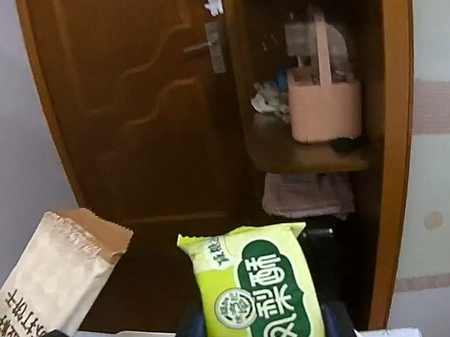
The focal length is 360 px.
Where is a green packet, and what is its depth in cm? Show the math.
Pixel: (265, 331)
Edge pixels: (206, 325), (318, 303)
Size in pixels = sqrt((318 - 206)^2 + (325 - 303)^2) = 114 px
Real size: about 3.6 cm
Distance from the camera = focal length * real size / size in pixels = 360 * 3.6 / 114 = 11.4 cm
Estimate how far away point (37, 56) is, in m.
1.181
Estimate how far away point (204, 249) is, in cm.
12.2
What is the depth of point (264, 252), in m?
0.119
